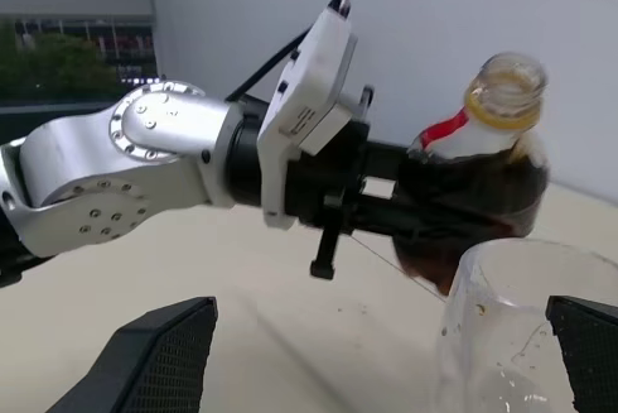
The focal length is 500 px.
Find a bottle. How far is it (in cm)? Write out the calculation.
Position in the image: (477, 163)
Edge pixels: (429, 128), (532, 222)
Size in pixels = √((532 - 429)² + (222 - 128)²) = 139 px
True size ≈ 6.9 cm
Depth = focal length · true size / size in pixels = 500 · 6.9 / 139 = 24.8 cm
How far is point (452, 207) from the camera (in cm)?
24.4
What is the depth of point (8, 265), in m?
0.272
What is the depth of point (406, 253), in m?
0.264
